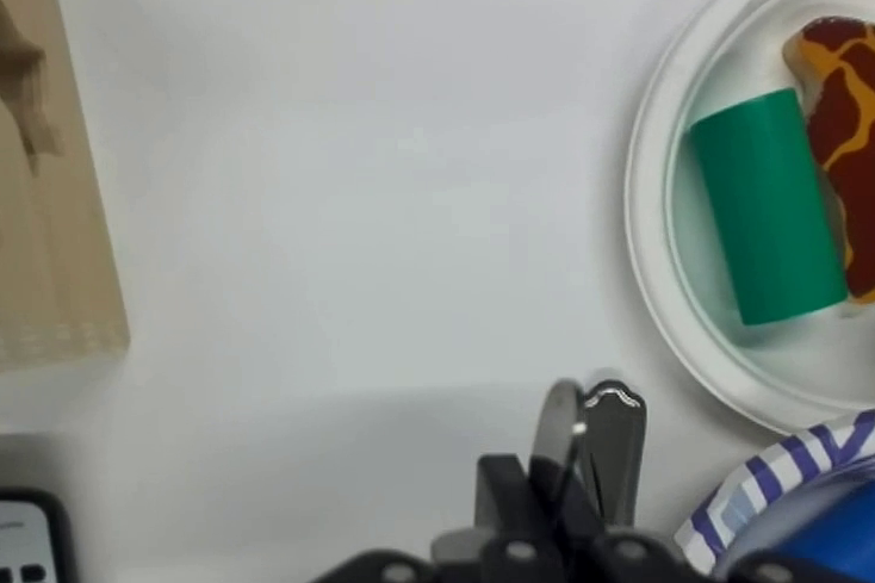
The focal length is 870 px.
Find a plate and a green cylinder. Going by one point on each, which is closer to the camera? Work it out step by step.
Plate: pixel (825, 365), depth ~ 26.8 cm
Green cylinder: pixel (782, 252), depth ~ 24.1 cm
Compare the depths: 24.1 < 26.8
Closer: green cylinder
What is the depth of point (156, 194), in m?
0.272
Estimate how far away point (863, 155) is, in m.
0.251
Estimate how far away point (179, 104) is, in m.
0.268
